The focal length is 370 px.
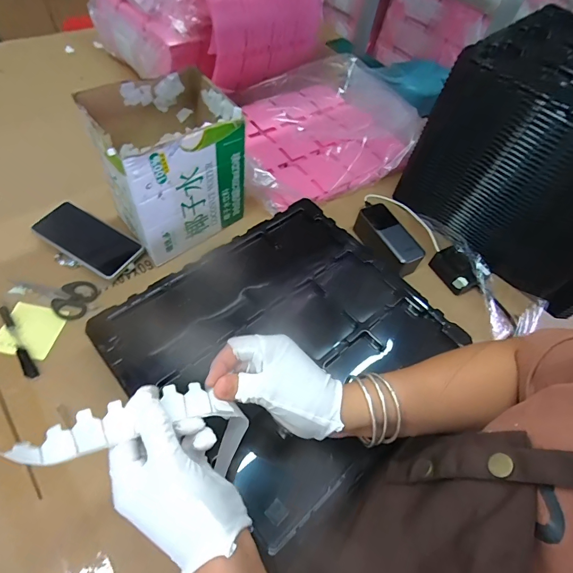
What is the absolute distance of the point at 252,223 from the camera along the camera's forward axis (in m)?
0.689

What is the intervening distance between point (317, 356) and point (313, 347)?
0.013 metres

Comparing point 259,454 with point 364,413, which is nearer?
point 364,413

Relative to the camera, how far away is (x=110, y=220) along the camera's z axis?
60.7cm

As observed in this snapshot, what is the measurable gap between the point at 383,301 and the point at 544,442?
0.910ft

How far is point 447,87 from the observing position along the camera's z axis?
539 millimetres

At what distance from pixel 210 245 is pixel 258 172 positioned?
0.170m

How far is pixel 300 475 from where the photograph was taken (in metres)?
0.394

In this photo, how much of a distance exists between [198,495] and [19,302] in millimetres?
447

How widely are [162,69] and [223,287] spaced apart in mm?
556

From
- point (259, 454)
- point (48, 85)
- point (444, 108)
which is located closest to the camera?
point (259, 454)

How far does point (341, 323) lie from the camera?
49.0 centimetres

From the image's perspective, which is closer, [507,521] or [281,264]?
[507,521]

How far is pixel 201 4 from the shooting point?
684 millimetres

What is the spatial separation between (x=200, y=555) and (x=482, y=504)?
7.56 inches

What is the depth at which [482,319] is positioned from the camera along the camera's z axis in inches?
23.66

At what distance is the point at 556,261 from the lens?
0.581 metres

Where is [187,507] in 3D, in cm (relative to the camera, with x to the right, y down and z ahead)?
(-6.5, 14.5, 24.2)

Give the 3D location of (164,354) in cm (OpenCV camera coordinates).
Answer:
(-14.7, 8.2, 44.5)

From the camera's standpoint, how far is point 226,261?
51.0 cm

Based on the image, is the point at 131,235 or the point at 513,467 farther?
the point at 131,235

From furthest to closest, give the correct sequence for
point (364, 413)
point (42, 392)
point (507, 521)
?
point (42, 392) → point (364, 413) → point (507, 521)

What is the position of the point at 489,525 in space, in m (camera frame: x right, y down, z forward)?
(0.131, 0.155, 0.238)
